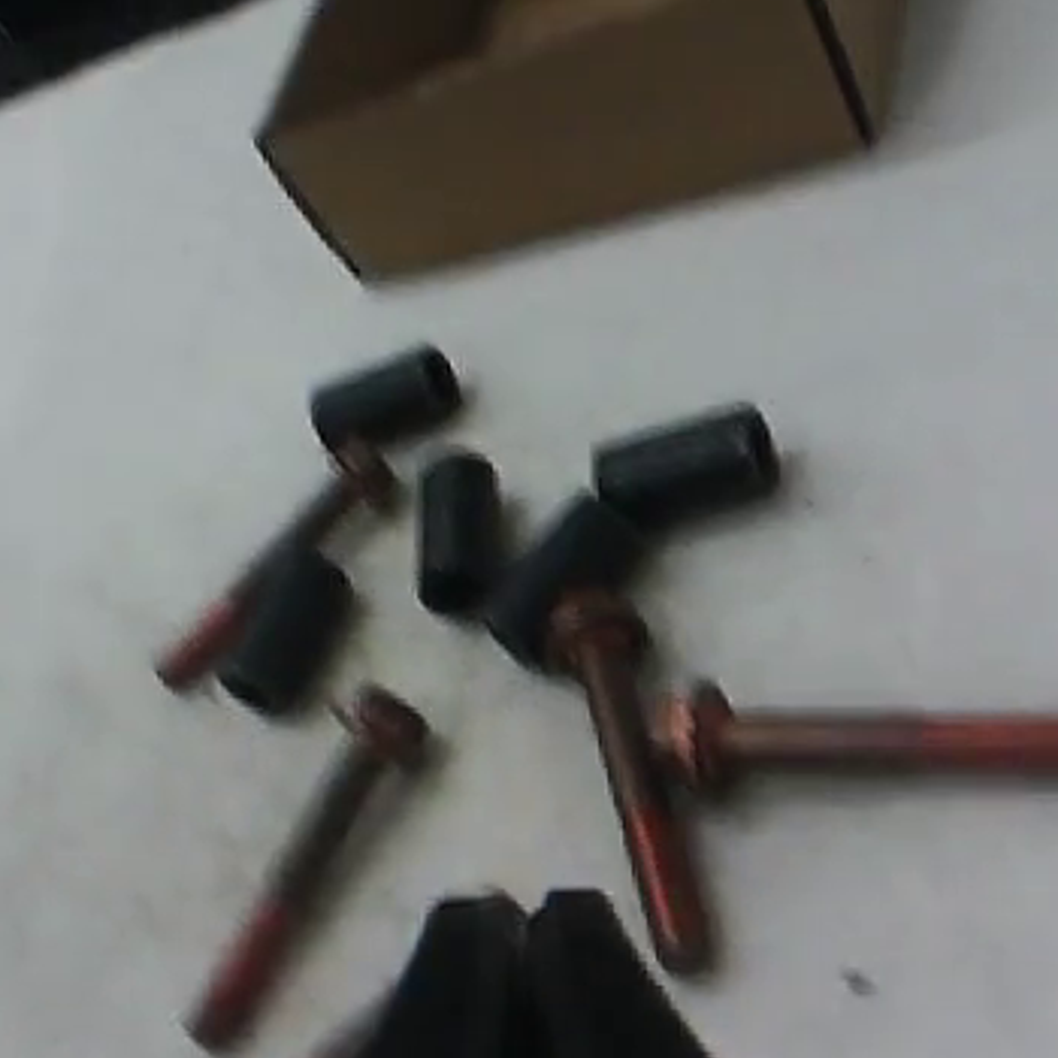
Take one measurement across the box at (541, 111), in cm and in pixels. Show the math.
Real size: about 14.9 cm
Edges: (273, 111), (884, 111)
Size in pixels = 884 - 273 = 611 px
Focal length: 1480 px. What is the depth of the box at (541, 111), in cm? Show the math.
Distance = focal length * real size / size in pixels = 1480 * 14.9 / 611 = 36.1 cm
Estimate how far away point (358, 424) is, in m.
0.359
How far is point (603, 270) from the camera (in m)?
0.358
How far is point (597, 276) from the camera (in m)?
0.358
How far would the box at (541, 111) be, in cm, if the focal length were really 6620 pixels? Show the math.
Distance = focal length * real size / size in pixels = 6620 * 14.9 / 611 = 161.4 cm
